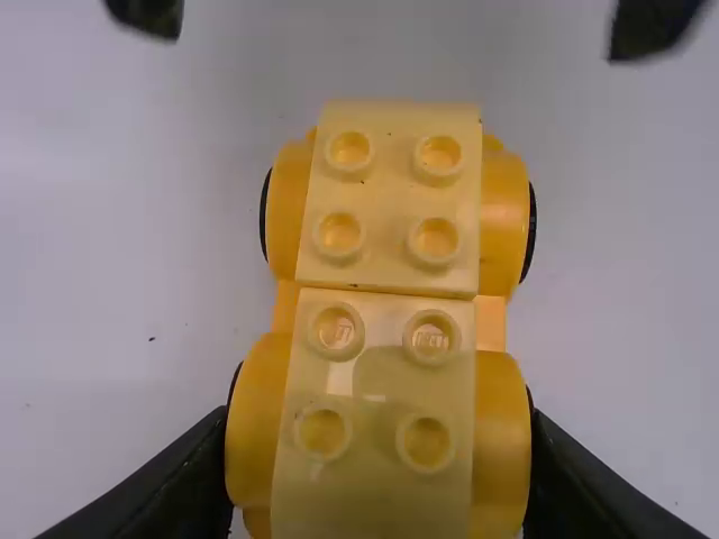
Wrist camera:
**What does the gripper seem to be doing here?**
It seems to be grasping or holding a toy between its dark fingers, either to pick it up or set it down.

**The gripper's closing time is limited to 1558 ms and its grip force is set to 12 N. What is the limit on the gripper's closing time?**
1558 ms

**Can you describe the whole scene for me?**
A yellow and orange toy vehicle with studded blocks on top sits in the center against a plain pale grey surface. Dark gripper parts reach in from both sides near the bottom, and two blurry dark shapes show at the top. A few small dark specks are scattered on the surface.

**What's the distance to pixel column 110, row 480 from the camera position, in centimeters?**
~10.7cm.

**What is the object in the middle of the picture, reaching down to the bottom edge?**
It looks like a yellow toy vehicle made from building-block pieces with round studs on top.

